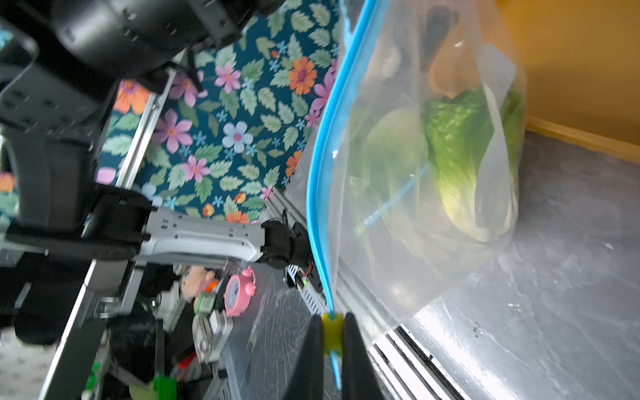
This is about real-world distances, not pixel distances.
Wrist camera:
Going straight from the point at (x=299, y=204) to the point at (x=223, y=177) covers 26.2 cm.
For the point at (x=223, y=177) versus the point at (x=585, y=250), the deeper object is the point at (x=223, y=177).
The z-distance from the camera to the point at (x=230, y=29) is 12.7 cm.
